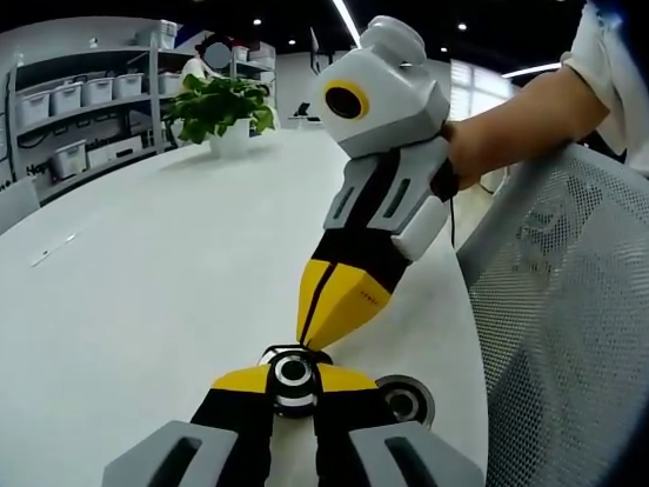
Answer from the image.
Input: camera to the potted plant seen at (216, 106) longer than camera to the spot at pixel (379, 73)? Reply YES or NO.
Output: YES
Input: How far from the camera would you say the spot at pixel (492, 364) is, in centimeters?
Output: 15.8
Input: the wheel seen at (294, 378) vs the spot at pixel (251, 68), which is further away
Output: spot at pixel (251, 68)
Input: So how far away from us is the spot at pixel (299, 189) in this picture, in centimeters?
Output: 44.1
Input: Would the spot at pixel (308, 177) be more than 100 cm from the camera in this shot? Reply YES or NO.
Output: NO
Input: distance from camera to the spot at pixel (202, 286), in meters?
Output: 0.202
